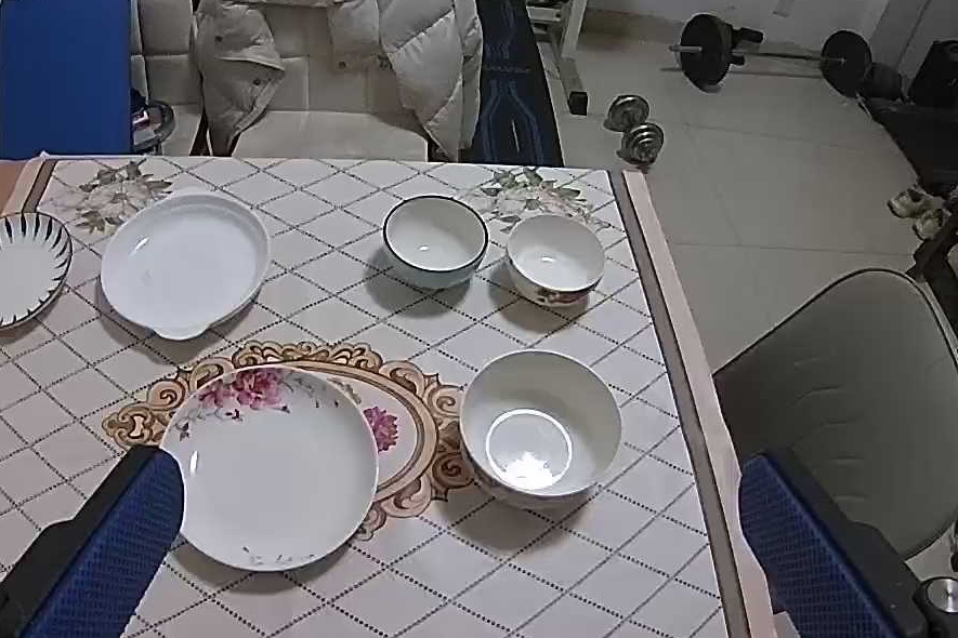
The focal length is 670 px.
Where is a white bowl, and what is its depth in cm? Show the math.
Pixel: (540, 425)
Endpoints: (462, 406), (618, 444)
Size in pixels = sqrt((618 - 462)**2 + (444 - 406)**2) = 161 px
True size ~ 15.2 cm
Distance = focal length * true size / size in pixels = 670 * 15.2 / 161 = 63.3 cm
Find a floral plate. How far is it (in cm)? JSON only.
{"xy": [276, 454], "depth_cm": 57.6}
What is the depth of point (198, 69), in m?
1.29
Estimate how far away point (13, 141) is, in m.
1.08
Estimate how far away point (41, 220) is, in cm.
71.4
